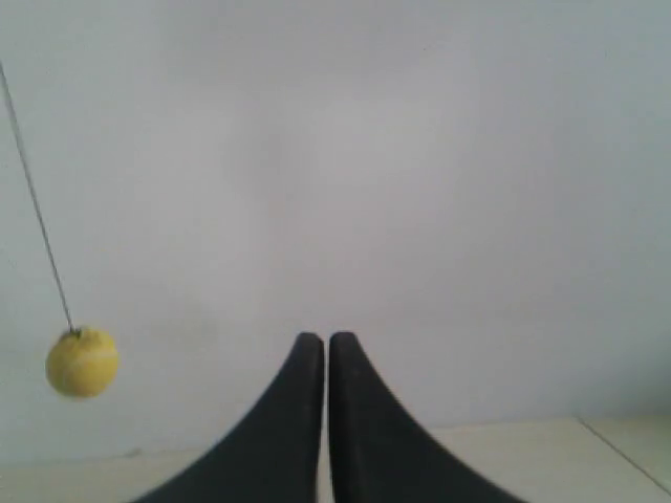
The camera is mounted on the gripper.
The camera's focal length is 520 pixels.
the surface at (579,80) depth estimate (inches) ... 24
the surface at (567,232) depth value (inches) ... 26
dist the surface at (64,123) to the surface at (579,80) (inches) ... 24
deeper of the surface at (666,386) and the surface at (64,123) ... surface at (666,386)
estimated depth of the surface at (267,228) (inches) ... 25
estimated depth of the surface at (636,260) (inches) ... 27
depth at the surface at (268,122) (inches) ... 24
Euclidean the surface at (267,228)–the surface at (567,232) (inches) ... 15
